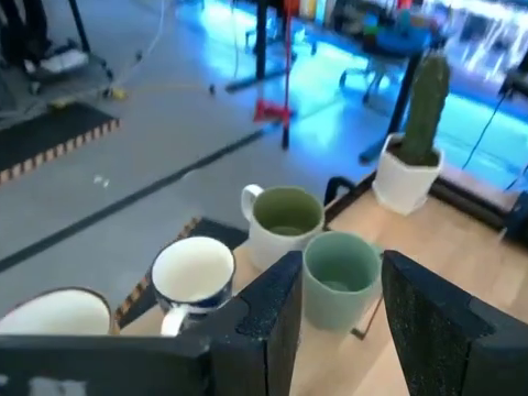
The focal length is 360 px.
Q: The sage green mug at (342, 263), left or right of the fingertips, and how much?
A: Best guess: 0.033 m right.
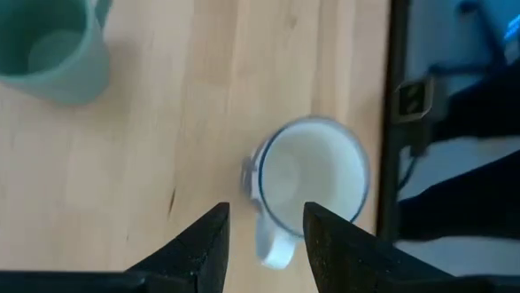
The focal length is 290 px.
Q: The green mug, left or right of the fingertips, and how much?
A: Best guess: 0.196 m left.
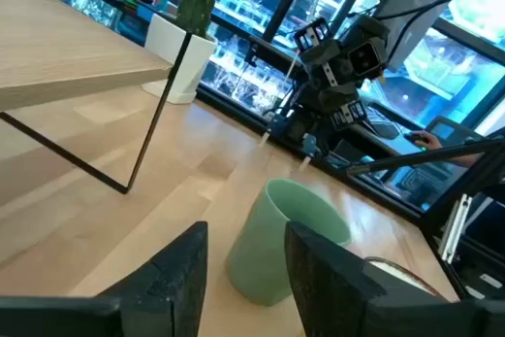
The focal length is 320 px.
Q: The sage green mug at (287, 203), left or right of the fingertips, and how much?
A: Best guess: 0.065 m right.
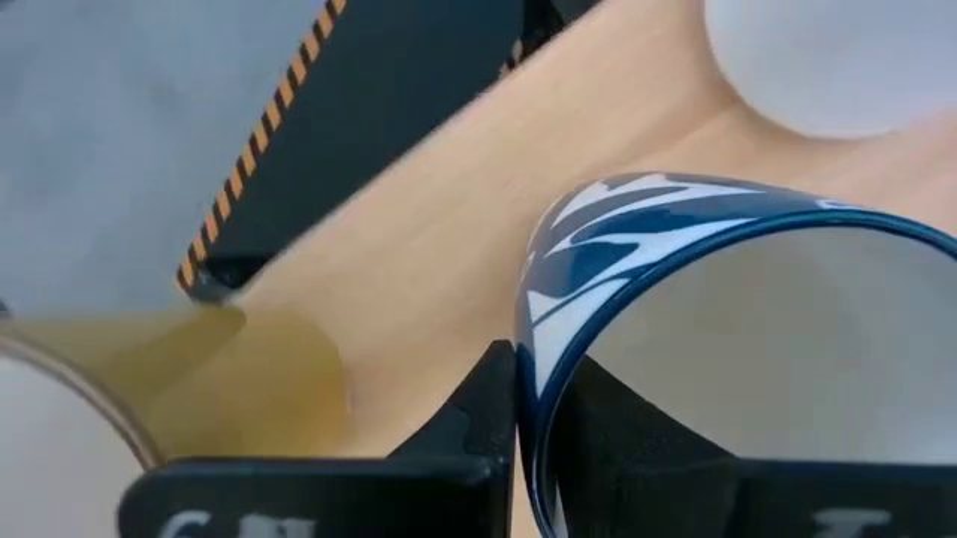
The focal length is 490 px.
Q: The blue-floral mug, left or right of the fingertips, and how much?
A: Best guess: 0.056 m right.
